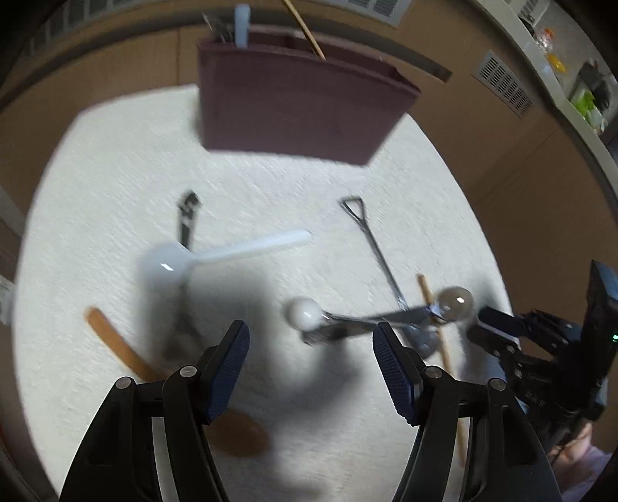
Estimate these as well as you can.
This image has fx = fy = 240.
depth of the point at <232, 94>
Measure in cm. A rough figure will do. Approx. 15 cm.
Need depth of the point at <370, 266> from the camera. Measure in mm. Approx. 191 mm.
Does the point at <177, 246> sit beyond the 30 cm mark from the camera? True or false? False.
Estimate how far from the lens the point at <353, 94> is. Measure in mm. Approx. 159 mm.
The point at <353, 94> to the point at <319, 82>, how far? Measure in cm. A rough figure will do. Approx. 3 cm.
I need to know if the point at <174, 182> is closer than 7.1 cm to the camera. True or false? False.
